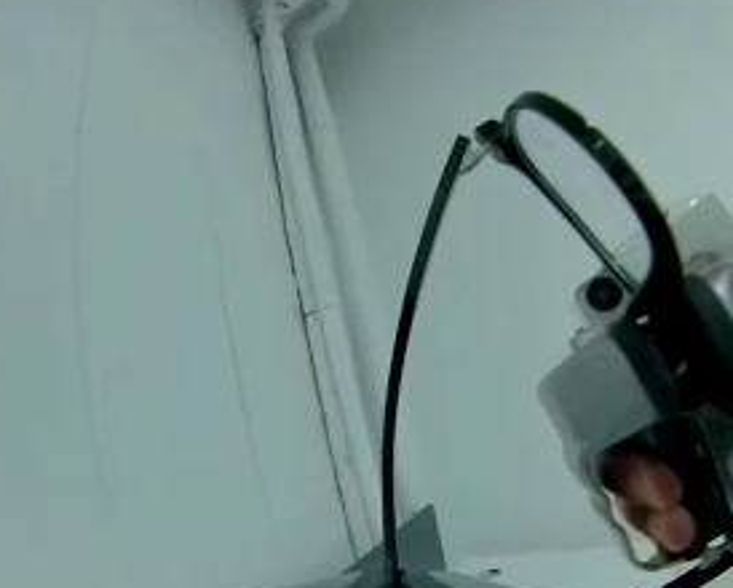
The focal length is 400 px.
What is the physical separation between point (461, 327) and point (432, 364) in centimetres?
14.5

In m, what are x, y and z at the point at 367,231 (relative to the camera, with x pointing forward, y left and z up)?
(1.400, -0.004, 0.216)

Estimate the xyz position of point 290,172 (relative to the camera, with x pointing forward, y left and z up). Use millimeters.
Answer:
(1212, 226, 366)

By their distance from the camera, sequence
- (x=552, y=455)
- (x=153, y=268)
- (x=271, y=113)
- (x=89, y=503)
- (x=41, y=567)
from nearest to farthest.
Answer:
(x=41, y=567)
(x=89, y=503)
(x=153, y=268)
(x=552, y=455)
(x=271, y=113)

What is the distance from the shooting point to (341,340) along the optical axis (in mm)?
1050

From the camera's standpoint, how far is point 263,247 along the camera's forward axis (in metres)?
1.049

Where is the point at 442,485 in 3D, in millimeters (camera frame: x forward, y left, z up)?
(1092, -227, -565)

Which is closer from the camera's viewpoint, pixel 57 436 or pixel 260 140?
pixel 57 436

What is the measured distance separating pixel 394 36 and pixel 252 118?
29.48 inches

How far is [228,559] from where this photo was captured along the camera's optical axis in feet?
1.868

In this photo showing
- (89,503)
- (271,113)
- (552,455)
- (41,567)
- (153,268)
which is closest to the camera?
(41,567)

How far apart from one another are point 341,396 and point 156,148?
713 mm

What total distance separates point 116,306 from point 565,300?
1.089 meters

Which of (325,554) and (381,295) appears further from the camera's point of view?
(381,295)

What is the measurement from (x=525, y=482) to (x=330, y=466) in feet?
1.866

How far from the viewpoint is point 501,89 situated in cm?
133.4

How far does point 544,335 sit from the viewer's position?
1.093m

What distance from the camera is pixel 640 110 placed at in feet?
3.686

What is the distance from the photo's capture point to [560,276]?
111.8 centimetres

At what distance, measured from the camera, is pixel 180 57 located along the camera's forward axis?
3.398 feet

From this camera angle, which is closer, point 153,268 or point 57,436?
point 57,436

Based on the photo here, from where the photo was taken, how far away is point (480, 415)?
1108mm

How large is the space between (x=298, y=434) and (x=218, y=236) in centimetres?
48.6
